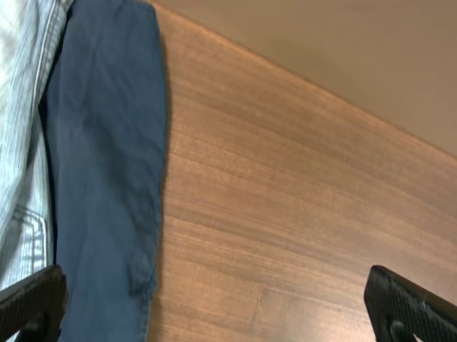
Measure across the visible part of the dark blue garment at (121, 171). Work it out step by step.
Physical span ≈ 10.4 cm
Edge pixels: (49, 171), (164, 171)
Span in pixels = 164 − 49 = 115 px
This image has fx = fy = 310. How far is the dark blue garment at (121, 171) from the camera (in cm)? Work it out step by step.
Depth = focal length × physical span ÷ span in pixels = 310 × 10.4 ÷ 115 = 28.0 cm
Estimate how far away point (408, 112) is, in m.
0.426
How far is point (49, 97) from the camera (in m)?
0.280
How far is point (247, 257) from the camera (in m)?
0.343
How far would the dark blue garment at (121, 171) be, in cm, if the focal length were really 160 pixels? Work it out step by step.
Depth = focal length × physical span ÷ span in pixels = 160 × 10.4 ÷ 115 = 14.5 cm
